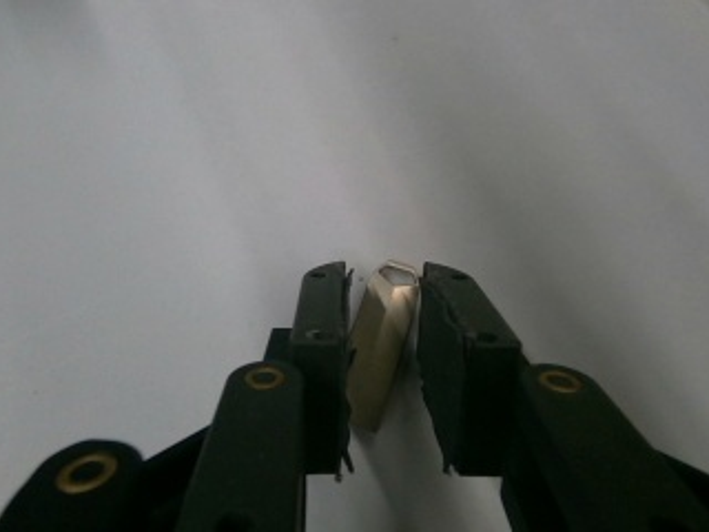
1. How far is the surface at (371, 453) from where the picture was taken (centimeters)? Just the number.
10.4
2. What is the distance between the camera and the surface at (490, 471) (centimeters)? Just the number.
7.2
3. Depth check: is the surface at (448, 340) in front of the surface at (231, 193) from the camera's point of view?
Yes.
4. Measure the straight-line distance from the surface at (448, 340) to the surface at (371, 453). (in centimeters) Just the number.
4.2
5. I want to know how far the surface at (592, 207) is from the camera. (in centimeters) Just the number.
12.2
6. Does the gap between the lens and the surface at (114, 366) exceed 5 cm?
Yes.
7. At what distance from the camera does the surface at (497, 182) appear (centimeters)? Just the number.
12.5
